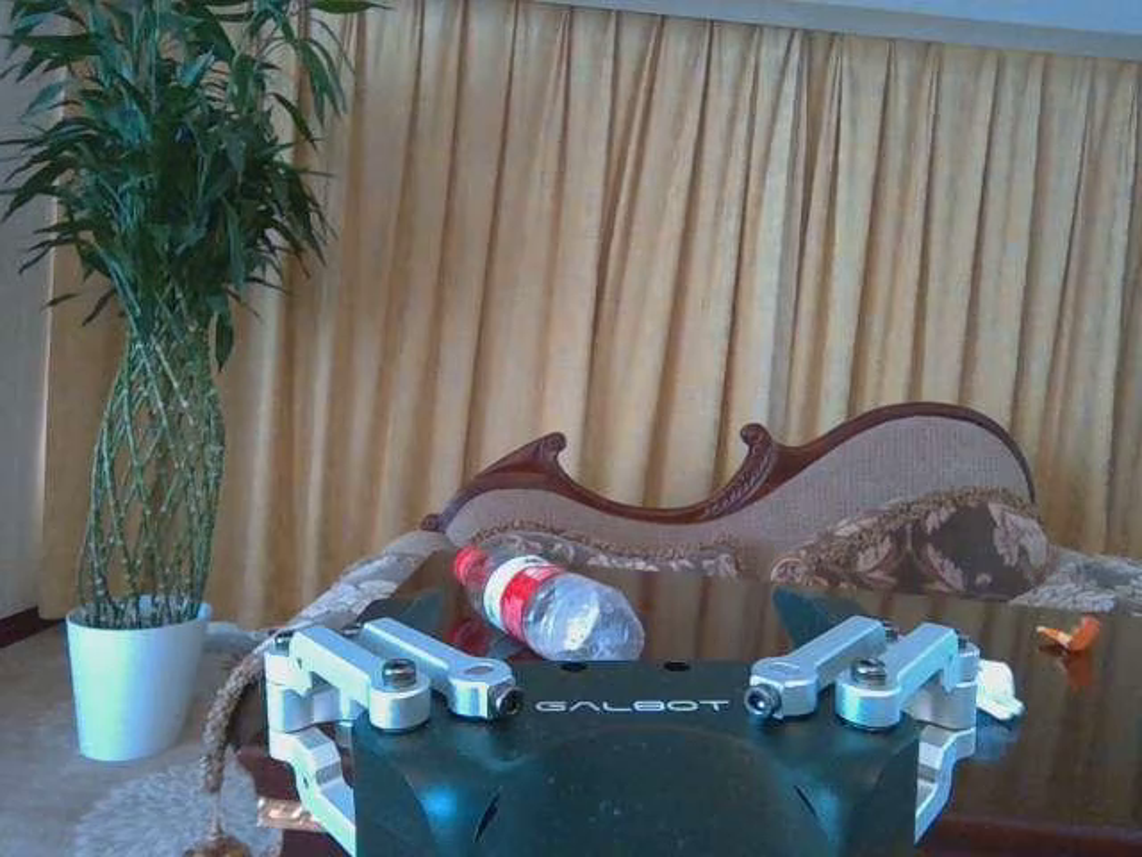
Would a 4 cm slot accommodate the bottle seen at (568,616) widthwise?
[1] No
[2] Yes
1

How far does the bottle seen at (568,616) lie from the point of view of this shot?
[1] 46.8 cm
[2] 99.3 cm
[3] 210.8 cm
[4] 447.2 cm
1

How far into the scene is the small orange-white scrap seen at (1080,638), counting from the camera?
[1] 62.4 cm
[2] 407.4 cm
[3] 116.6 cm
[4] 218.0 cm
1

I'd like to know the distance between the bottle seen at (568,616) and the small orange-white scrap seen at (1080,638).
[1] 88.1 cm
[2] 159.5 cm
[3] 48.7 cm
3

